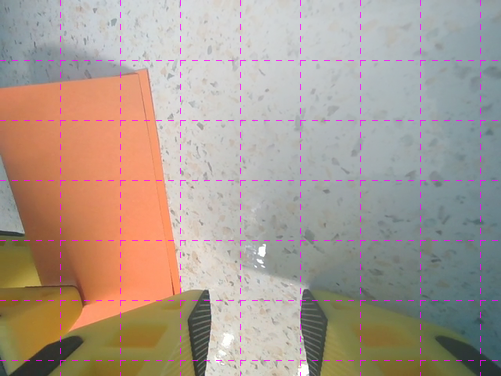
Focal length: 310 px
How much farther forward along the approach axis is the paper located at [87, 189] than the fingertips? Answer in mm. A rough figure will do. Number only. 50
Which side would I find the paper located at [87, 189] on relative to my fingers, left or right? left
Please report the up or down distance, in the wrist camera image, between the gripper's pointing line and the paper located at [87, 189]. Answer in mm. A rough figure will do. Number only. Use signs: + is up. 15
